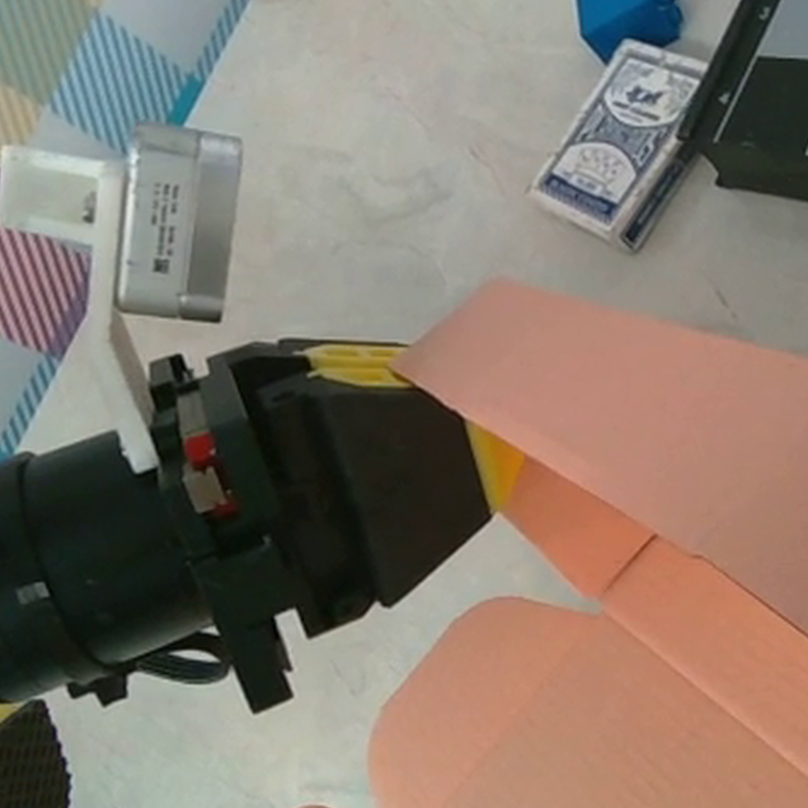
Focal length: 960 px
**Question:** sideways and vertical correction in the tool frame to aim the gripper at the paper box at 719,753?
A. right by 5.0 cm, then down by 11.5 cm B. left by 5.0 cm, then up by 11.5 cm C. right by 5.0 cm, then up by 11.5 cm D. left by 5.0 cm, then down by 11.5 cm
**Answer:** A

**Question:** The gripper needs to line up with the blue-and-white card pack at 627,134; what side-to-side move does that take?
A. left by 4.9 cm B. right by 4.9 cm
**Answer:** B

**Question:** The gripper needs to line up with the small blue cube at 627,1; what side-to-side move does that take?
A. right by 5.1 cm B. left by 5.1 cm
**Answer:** A

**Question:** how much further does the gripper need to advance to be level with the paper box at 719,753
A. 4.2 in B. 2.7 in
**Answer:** A

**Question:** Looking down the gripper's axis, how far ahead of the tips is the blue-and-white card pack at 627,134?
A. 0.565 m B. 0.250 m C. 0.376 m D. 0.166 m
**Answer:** C

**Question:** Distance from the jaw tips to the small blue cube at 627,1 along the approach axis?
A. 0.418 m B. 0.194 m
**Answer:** A

